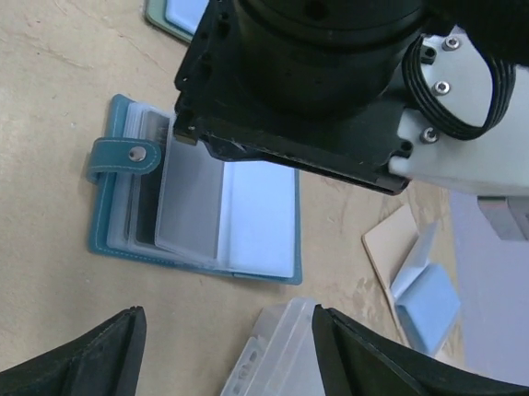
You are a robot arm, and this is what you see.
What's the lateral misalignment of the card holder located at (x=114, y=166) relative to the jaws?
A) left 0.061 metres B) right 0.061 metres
A

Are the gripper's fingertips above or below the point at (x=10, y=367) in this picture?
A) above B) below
A

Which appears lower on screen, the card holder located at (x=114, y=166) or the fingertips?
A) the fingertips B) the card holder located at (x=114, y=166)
A

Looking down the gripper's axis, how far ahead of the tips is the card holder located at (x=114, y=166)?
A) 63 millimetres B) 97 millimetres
B

